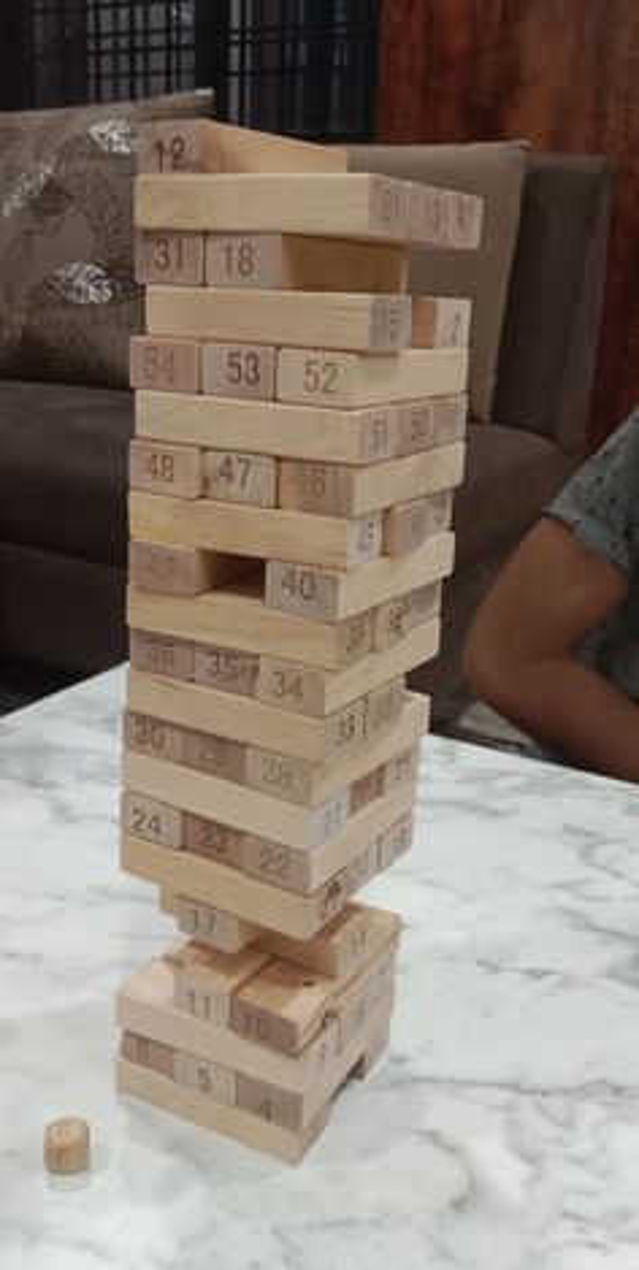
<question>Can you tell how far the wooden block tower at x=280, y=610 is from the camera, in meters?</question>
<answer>0.602m</answer>
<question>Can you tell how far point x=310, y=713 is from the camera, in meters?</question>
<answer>0.603m</answer>
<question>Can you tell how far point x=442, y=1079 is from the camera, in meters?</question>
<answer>0.656m</answer>
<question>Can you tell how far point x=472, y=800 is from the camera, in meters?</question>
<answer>0.798m</answer>
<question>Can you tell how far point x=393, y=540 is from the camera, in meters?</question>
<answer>0.612m</answer>
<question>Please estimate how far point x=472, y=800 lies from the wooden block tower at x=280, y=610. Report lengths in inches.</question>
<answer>8.8in</answer>
